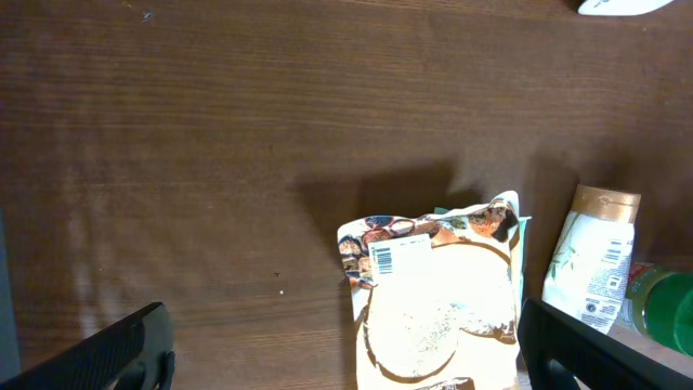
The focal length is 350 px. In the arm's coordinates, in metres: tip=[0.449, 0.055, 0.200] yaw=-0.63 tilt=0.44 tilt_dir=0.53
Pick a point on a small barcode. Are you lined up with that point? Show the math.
Small barcode: pixel (383, 255)
Where the gripper would land: (302, 221)
Error right in the picture ≈ 0.062 m
Error up in the picture ≈ -0.024 m
Picture right, in the arm's axes = (cos(yaw), sin(yaw)) = (cos(-0.63), sin(-0.63)) = (0.808, -0.589)
Picture up, in the arm's axes = (-sin(yaw), cos(yaw)) = (0.589, 0.808)
Move = error right × picture right + error up × picture up = 0.062 × (0.808, -0.589) + (-0.024) × (0.589, 0.808) = (0.036, -0.056) m
Goal = tip + move = (0.449, 0.055) + (0.036, -0.056) = (0.485, -0.001) m
Distance to move = √(0.036² + (-0.056)²) = 0.067 m
Lined up (within 0.02 m)? 0.067 ≥ 0.02, so no
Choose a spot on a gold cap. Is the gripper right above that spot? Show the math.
Gold cap: pixel (602, 204)
Where the gripper would land: (302, 221)
Error right in the picture ≈ 0.260 m
Error up in the picture ≈ 0.015 m
Picture right, in the arm's axes = (cos(yaw), sin(yaw)) = (cos(-0.63), sin(-0.63)) = (0.808, -0.589)
Picture up, in the arm's axes = (-sin(yaw), cos(yaw)) = (0.589, 0.808)
Move = error right × picture right + error up × picture up = 0.260 × (0.808, -0.589) + 0.015 × (0.589, 0.808) = (0.219, -0.141) m
Goal = tip + move = (0.449, 0.055) + (0.219, -0.141) = (0.668, -0.086) m
Distance to move = √(0.219² + (-0.141)²) = 0.260 m
Lined up (within 0.02 m)? 0.260 ≥ 0.02, so no
